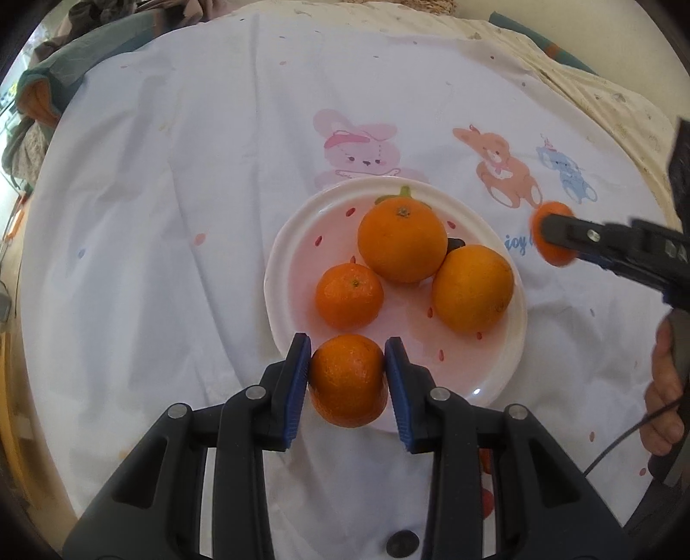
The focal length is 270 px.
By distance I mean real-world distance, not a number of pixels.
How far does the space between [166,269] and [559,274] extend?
35.7cm

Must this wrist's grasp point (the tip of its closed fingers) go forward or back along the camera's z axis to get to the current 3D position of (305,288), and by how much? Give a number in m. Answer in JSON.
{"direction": "forward", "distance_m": 0.051}

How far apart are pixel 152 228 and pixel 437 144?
0.299 m

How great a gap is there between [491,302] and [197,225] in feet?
0.738

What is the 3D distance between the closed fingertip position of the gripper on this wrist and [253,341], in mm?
66

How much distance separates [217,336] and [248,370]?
0.030 meters

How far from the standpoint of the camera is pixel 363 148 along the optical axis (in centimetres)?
24.9

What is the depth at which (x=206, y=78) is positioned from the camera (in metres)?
0.259

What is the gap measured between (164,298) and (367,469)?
178 mm

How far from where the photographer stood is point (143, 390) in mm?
122

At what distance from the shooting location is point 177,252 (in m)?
0.172

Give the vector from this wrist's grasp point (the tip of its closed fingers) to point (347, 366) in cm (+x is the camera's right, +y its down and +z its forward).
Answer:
(0.0, 0.1, -2.8)

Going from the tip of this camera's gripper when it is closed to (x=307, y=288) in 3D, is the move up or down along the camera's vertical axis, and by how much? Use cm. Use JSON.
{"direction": "up", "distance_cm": 2.6}

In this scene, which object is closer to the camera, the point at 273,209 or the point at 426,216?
the point at 426,216

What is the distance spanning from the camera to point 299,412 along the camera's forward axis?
8.3 cm

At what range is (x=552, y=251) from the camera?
0.130 meters

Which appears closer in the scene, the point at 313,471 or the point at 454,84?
the point at 313,471

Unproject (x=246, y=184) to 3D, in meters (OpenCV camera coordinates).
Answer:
(-0.087, -0.080, 0.208)

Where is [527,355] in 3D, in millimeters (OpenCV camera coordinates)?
(150, 65, 176)

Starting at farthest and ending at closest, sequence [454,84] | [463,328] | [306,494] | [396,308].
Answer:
[454,84], [396,308], [463,328], [306,494]

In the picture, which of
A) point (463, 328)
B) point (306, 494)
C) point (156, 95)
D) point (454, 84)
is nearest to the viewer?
point (306, 494)

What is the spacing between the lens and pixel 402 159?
0.248 meters

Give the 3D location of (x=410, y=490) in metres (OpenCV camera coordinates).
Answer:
(0.043, 0.145, 0.133)

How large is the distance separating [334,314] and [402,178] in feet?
0.450

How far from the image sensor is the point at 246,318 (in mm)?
165

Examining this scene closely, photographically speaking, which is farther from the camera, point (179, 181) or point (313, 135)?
point (313, 135)

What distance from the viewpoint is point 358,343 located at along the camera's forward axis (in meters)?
0.112
